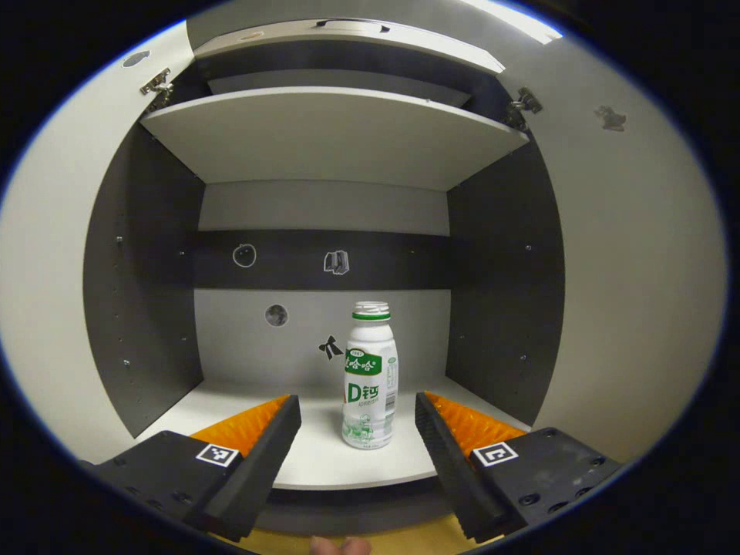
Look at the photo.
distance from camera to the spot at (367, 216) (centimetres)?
The depth is 47.1cm.
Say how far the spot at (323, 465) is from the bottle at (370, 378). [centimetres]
approx 13.9cm
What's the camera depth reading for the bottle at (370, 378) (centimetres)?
Looks like 23.1cm.
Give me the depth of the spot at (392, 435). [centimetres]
It's about 25.1cm away.
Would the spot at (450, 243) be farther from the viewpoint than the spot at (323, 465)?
yes
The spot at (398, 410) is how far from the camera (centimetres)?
The depth is 34.7cm.
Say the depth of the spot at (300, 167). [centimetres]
The spot at (300, 167) sits about 38.4cm away.
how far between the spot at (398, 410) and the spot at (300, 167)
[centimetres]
roughly 49.9cm
